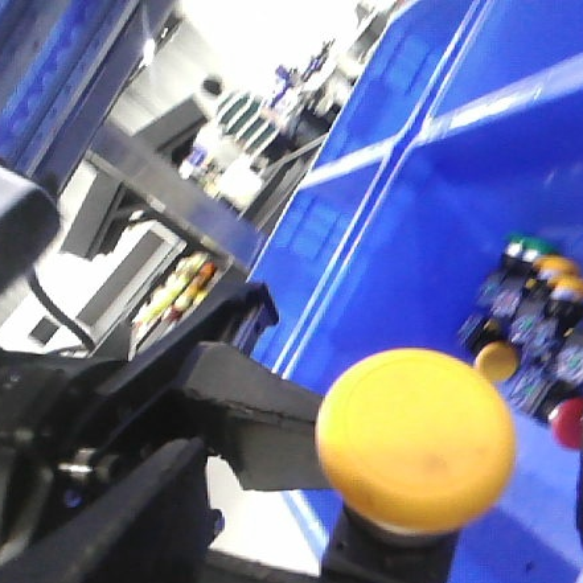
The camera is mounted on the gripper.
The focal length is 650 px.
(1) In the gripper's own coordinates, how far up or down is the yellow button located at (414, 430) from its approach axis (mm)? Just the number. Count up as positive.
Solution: +9
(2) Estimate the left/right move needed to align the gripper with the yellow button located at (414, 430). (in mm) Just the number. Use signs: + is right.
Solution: +4
